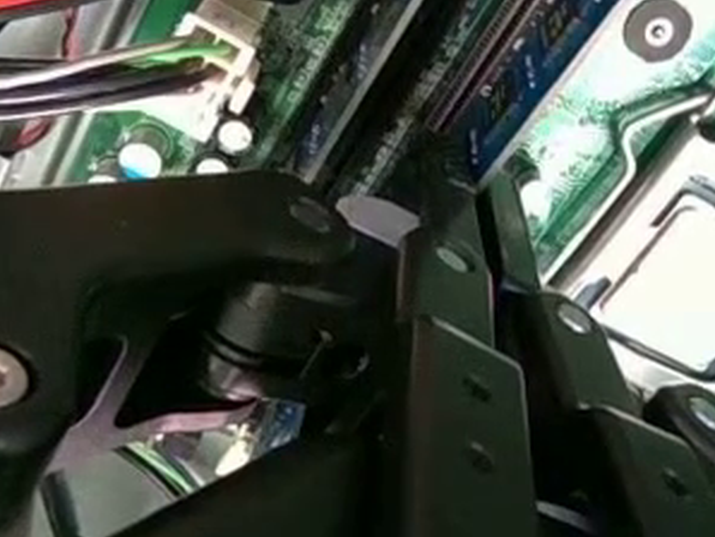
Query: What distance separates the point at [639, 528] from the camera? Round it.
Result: Around 9 centimetres
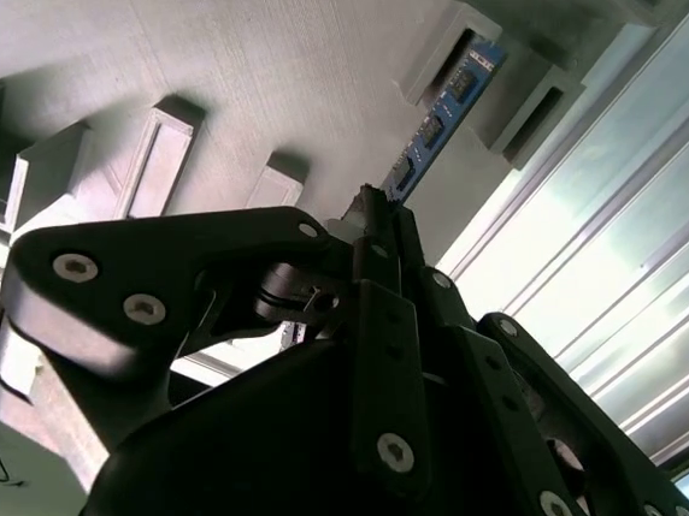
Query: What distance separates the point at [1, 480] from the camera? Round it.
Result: Around 156 centimetres
